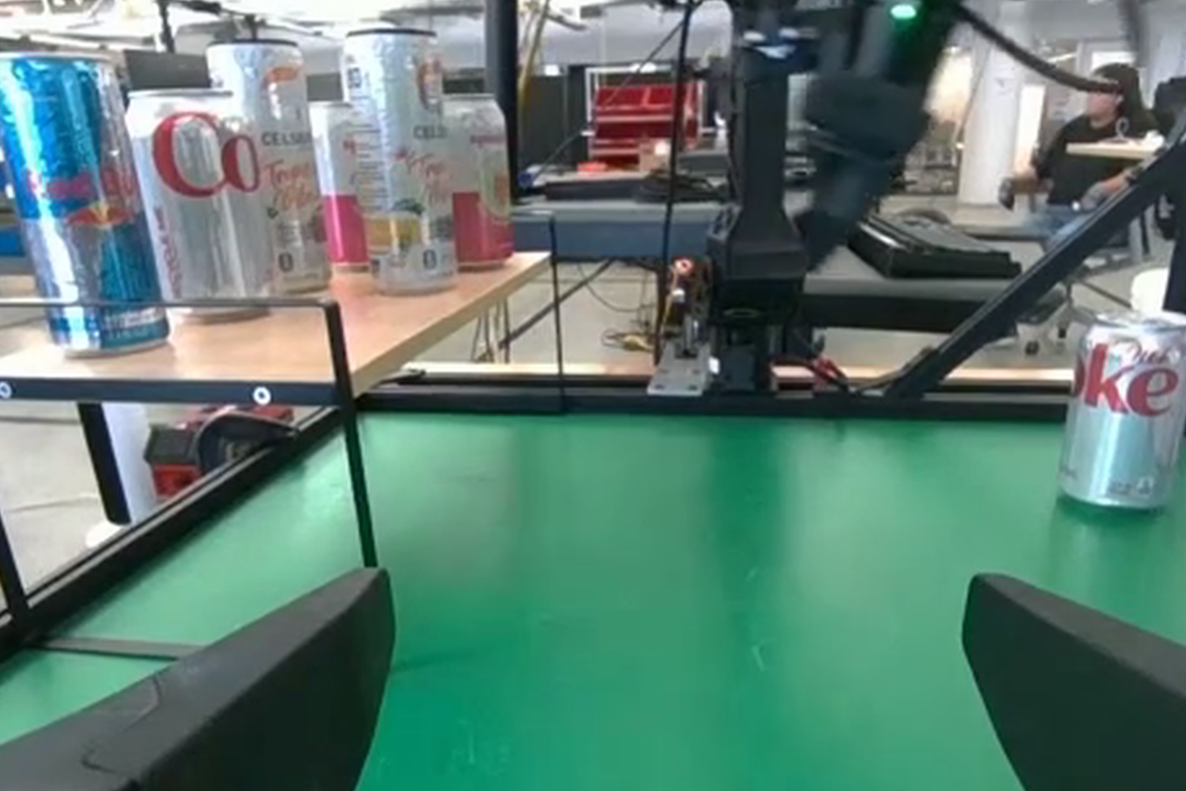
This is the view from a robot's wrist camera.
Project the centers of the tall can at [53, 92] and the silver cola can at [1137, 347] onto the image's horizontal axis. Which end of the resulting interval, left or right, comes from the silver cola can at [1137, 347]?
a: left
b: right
b

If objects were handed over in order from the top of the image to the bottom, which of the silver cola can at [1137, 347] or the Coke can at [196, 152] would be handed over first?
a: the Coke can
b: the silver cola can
a

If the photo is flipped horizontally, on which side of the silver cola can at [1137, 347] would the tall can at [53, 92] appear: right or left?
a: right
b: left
a

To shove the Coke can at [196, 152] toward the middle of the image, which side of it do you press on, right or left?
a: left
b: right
a

